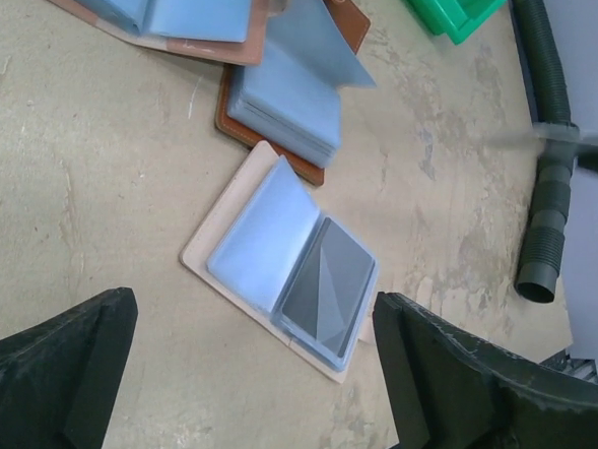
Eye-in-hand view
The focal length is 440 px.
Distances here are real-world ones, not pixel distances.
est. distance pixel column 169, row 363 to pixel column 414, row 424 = 17.3 centimeters
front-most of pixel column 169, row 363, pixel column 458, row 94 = pixel column 169, row 363
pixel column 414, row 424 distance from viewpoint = 10.8 centimeters
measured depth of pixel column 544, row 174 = 67.7 centimeters
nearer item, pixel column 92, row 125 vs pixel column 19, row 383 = pixel column 19, row 383
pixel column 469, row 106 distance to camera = 57.6 centimeters
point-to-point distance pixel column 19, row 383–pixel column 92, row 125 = 19.0 centimeters
